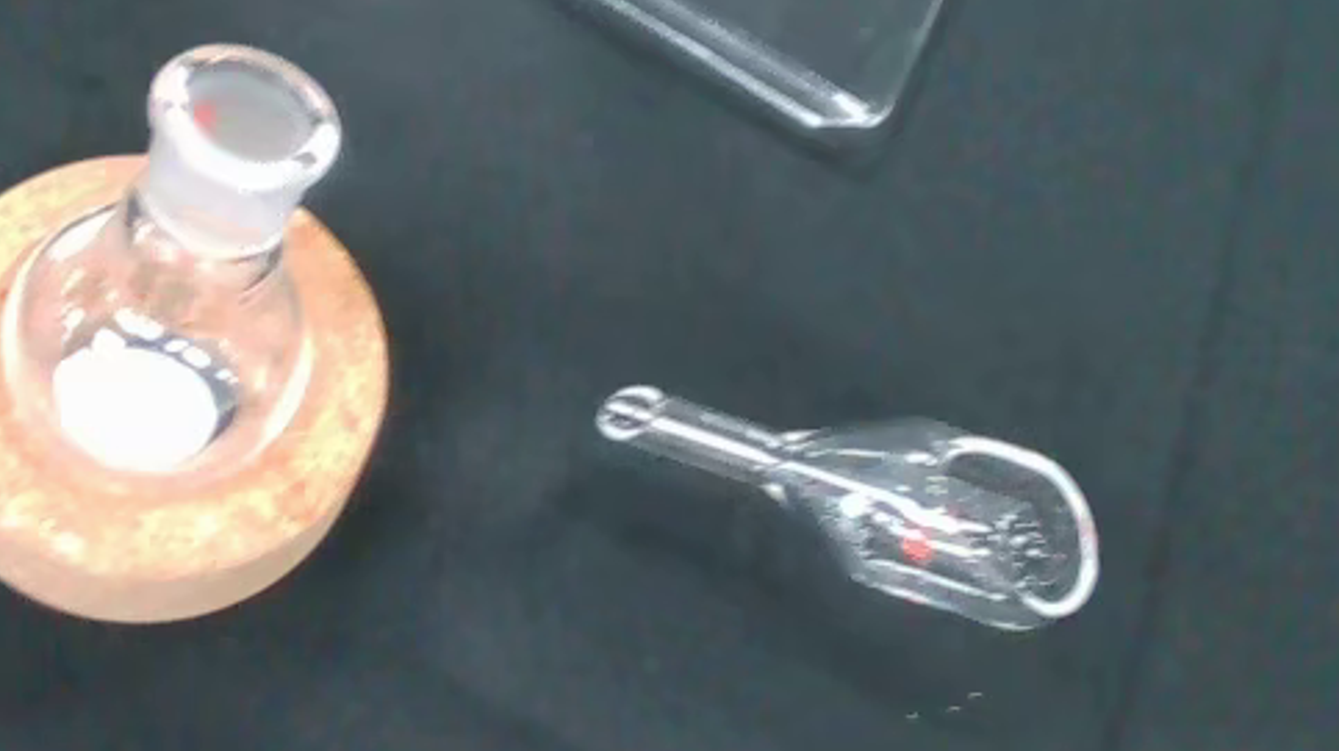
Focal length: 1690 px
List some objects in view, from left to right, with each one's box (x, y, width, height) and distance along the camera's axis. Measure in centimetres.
clear pear-shaped glass flask: [3, 47, 338, 441]; 27.1 cm
clear pear-shaped glass flask: [596, 388, 502, 241]; 34.4 cm

